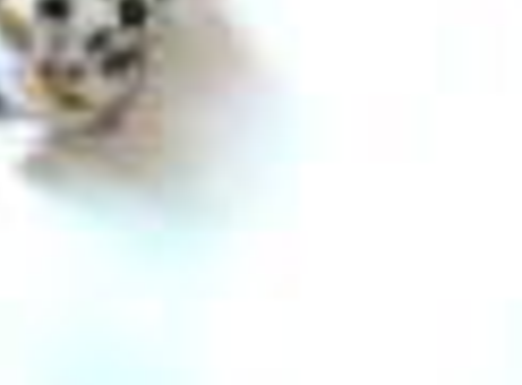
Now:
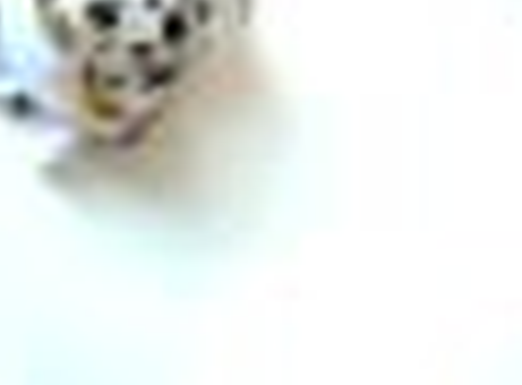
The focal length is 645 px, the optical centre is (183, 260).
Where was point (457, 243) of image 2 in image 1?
[456, 196]
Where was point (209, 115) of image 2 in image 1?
[189, 89]
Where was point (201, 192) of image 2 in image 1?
[189, 169]
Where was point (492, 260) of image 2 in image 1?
[493, 210]
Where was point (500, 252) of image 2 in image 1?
[502, 201]
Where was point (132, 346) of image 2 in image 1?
[126, 332]
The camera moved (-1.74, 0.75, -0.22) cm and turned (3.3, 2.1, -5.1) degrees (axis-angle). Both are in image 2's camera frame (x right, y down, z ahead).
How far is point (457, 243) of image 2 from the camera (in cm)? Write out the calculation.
In image 1: (456, 196)
Lens distortion: too large to triangulate
Depth by eye ≈ 40.6 cm
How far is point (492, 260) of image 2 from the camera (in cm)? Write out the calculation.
In image 1: (493, 210)
Lens distortion: too large to triangulate
Depth by eye ≈ 41.8 cm
